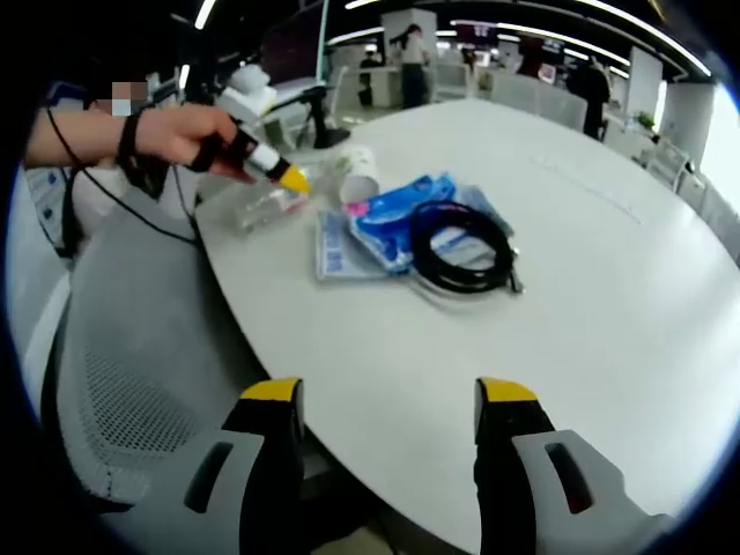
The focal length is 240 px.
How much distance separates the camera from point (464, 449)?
0.427 feet

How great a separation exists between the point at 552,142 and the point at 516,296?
59.5 cm

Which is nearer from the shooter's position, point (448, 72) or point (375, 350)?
point (375, 350)

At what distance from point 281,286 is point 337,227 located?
0.291 feet

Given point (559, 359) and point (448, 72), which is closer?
point (559, 359)

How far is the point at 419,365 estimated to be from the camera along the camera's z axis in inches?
6.98

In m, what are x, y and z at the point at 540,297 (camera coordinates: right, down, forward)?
(0.156, 0.027, 0.203)

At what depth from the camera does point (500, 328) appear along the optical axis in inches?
7.44

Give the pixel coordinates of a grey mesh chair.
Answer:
(127, 347)

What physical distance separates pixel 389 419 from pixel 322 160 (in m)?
0.457

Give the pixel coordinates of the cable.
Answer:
(463, 249)

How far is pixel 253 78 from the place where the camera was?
19.5 cm

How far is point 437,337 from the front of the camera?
192mm

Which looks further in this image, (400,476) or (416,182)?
(416,182)

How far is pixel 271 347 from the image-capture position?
196mm

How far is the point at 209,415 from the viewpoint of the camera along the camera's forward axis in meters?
0.158

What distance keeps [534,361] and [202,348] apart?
32.4 centimetres

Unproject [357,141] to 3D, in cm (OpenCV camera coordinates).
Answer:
(-5.2, -29.2, 49.9)

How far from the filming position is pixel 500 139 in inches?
19.00
